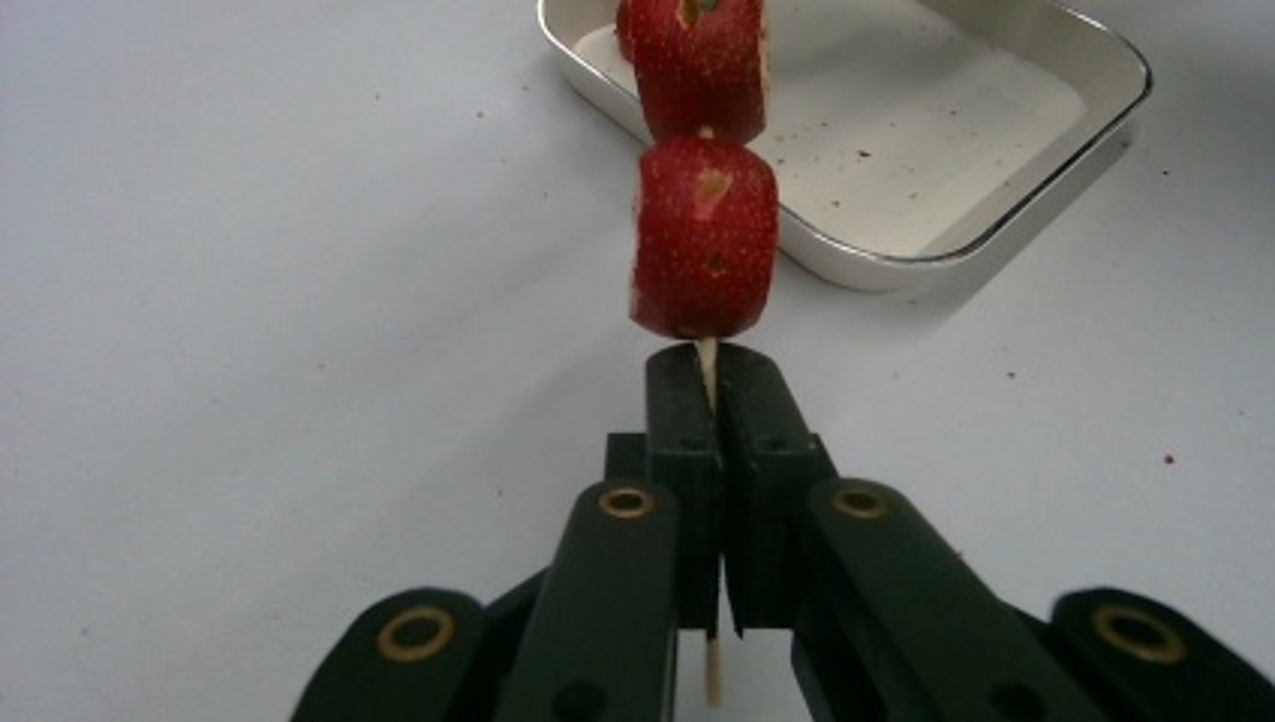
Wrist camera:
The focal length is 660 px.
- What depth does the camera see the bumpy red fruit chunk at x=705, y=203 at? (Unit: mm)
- It's 76 millimetres away.
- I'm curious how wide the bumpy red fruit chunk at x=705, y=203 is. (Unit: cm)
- About 1.7 centimetres across.
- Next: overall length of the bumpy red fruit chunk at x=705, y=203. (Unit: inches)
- Approximately 1.0 inches.
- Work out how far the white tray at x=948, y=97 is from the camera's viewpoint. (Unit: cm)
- It's 21.1 centimetres away.
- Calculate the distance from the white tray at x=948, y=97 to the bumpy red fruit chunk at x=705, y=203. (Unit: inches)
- approx 7.0 inches
